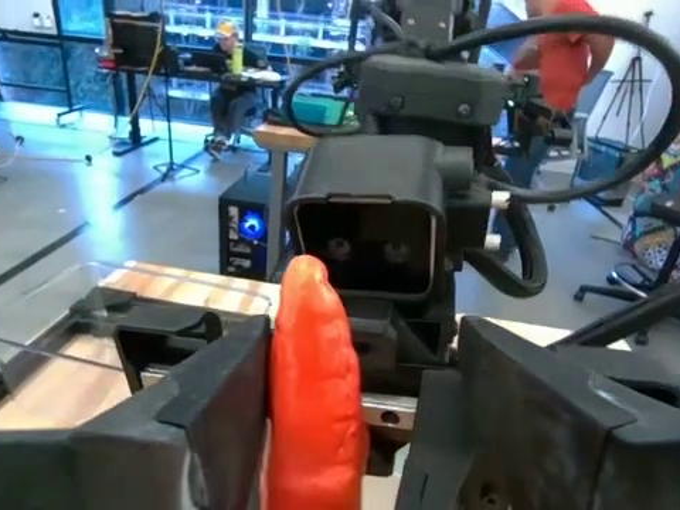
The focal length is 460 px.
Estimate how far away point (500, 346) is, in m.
0.087
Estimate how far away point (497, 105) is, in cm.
18.7
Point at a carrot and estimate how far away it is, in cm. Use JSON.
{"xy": [318, 432], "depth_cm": 9.2}
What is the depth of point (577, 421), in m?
0.064
